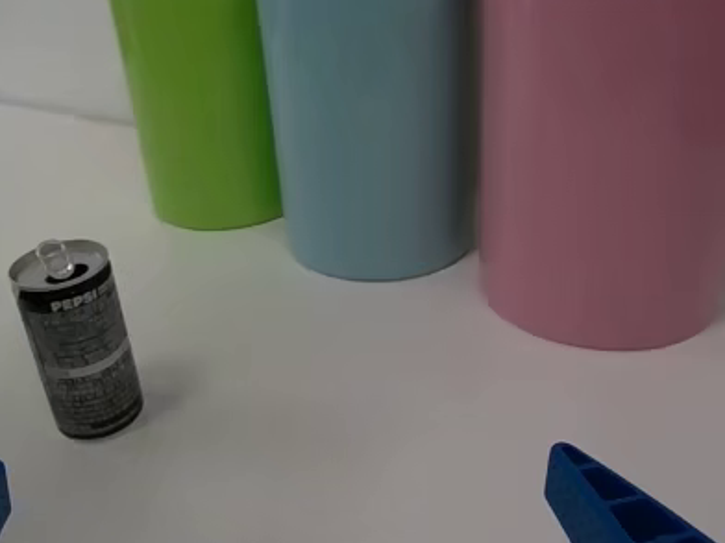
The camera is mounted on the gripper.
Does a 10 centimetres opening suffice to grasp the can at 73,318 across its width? Yes.
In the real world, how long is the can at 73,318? Around 11.1 centimetres.
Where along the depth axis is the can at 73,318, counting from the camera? Around 37.0 centimetres.
